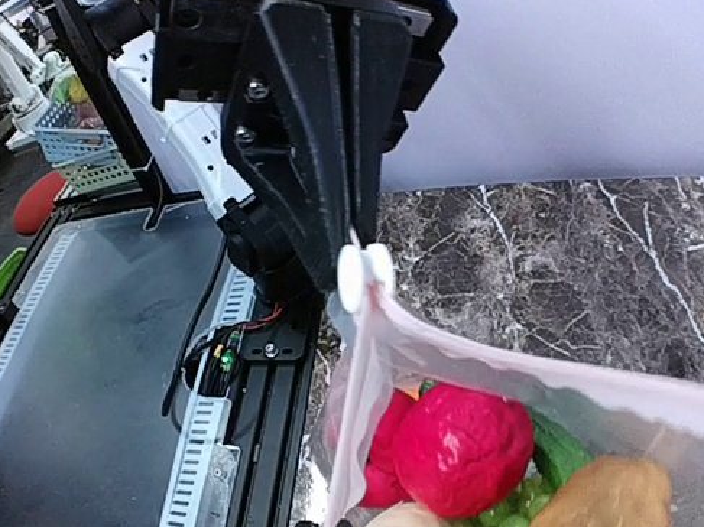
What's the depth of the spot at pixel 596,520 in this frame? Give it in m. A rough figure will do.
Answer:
0.17
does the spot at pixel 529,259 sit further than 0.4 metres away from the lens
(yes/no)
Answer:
yes
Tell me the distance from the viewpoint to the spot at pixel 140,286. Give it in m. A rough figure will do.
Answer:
0.63
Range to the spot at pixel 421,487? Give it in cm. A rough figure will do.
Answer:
22
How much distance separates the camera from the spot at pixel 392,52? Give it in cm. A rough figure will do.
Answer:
14
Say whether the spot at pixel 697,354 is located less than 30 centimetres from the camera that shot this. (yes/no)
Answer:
no
